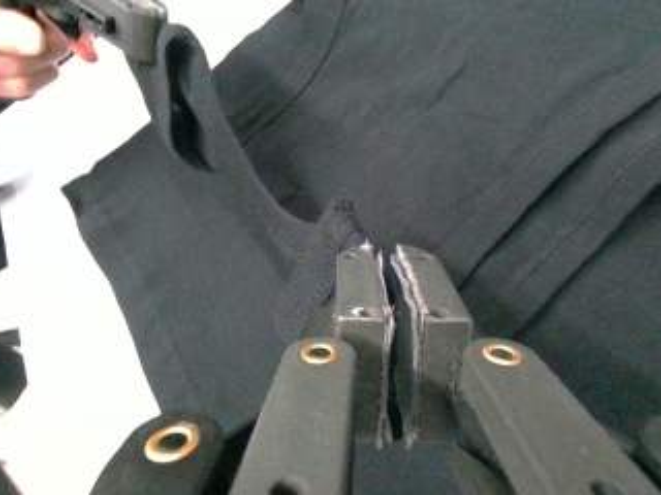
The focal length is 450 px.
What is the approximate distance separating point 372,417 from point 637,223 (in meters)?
0.12

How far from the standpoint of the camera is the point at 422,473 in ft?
0.40

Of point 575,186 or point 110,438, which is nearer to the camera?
point 575,186

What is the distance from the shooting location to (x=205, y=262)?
227 millimetres

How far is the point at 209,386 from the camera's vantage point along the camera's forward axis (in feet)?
0.61

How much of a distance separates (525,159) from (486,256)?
4.7 centimetres

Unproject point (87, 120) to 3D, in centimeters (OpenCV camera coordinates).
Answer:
(-20.0, -10.5, 37.1)

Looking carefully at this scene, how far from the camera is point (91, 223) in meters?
0.29

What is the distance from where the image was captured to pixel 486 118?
200mm

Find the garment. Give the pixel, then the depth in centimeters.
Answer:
(573, 124), 17.7 centimeters

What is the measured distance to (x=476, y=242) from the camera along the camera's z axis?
0.553ft

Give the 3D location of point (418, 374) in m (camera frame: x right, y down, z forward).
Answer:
(0.015, 0.022, 0.078)

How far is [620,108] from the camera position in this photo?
0.17m

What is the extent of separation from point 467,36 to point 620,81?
88 mm

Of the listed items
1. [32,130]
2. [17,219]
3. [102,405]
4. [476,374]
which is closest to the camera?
[476,374]

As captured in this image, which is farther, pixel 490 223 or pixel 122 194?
pixel 122 194

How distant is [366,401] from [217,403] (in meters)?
0.12

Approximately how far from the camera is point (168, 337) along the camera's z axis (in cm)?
21.0
